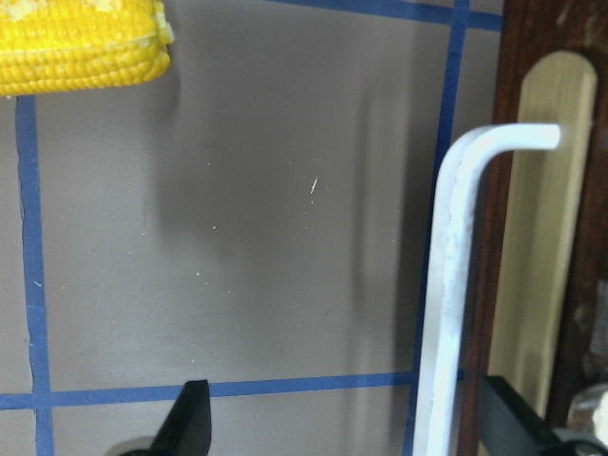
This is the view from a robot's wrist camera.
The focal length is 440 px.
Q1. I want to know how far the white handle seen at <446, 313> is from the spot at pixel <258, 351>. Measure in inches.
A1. 6.8 inches

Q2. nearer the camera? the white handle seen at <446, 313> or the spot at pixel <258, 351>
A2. the white handle seen at <446, 313>

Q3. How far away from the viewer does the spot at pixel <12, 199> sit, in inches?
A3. 9.3 inches

